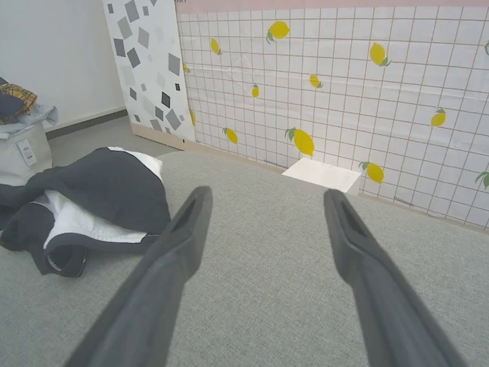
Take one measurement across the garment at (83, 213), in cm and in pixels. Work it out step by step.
Real size ≈ 20.4 cm
Edge pixels: (0, 243), (162, 185)
Size in pixels = sqrt((162 - 0)^2 + (243 - 185)^2) = 172 px
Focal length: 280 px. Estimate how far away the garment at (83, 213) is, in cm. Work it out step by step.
Distance from the camera = focal length * real size / size in pixels = 280 * 20.4 / 172 = 33.2 cm
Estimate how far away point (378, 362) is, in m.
0.06
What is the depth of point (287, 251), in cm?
31.3
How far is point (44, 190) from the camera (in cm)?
32.8
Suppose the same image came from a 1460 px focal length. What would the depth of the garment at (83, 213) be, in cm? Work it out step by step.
Distance from the camera = focal length * real size / size in pixels = 1460 * 20.4 / 172 = 173.2 cm
